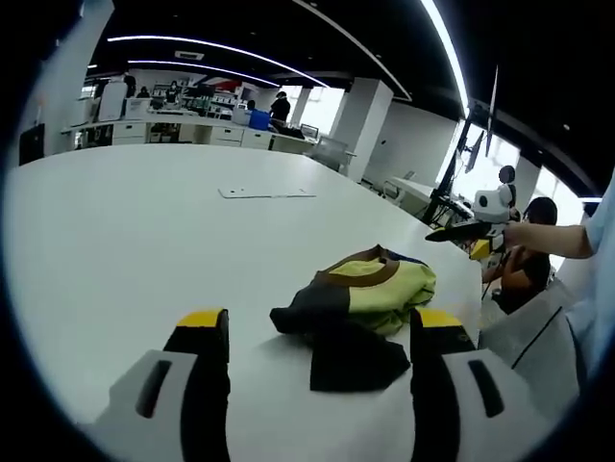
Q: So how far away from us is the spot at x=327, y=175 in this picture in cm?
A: About 94.3 cm.
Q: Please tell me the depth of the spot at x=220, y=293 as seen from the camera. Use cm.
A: About 21.2 cm.
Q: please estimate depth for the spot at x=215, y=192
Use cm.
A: About 43.1 cm.
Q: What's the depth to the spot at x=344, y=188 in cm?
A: About 83.0 cm.
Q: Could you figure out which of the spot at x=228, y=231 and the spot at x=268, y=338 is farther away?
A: The spot at x=228, y=231.
